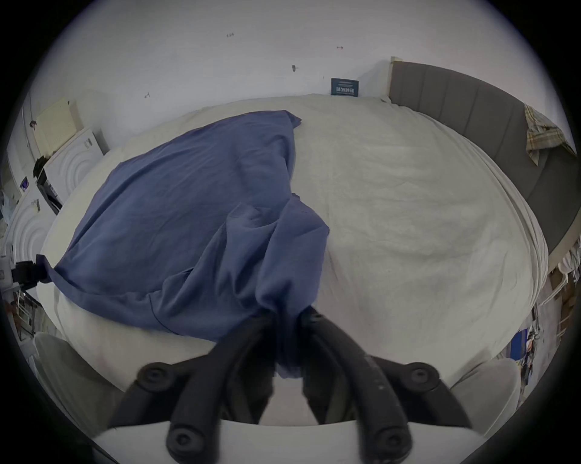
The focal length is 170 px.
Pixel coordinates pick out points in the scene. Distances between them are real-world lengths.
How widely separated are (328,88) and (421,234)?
1.069 m

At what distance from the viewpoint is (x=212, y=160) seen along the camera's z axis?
26.9 centimetres

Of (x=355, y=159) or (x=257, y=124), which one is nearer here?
(x=355, y=159)

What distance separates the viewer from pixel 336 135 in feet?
1.036

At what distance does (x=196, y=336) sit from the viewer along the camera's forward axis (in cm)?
11.2

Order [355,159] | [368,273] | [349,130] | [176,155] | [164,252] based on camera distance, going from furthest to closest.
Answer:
[349,130], [176,155], [355,159], [164,252], [368,273]

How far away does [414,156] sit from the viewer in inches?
10.53

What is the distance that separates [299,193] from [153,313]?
0.212 m

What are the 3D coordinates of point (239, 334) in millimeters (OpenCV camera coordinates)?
(-24, 49, 71)

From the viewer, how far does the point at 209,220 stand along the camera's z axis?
0.191m

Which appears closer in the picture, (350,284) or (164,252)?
(350,284)

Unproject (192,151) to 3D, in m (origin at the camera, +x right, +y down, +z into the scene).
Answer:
(-0.210, -0.173, 0.302)

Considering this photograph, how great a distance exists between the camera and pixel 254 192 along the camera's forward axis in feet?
0.673

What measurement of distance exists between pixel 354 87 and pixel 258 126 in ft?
3.102

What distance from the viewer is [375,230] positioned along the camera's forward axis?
0.174 meters

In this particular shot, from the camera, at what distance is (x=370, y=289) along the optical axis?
138mm

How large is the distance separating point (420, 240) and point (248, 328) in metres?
0.195

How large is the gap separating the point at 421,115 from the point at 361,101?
28.7 centimetres

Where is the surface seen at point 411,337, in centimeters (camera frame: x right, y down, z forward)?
(10.6, 9.2, 10.7)

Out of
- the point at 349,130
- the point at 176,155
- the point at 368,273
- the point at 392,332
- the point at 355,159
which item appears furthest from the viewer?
the point at 349,130

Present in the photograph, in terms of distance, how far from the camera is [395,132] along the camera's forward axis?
33.6 cm

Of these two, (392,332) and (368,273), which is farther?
(368,273)

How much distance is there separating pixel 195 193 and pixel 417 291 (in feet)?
0.975
